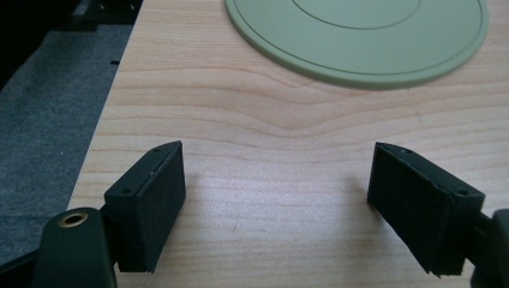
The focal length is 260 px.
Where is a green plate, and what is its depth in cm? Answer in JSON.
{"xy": [373, 45], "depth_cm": 13.8}
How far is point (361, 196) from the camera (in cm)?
10.2
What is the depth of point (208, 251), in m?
0.092
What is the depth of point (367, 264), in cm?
9.0
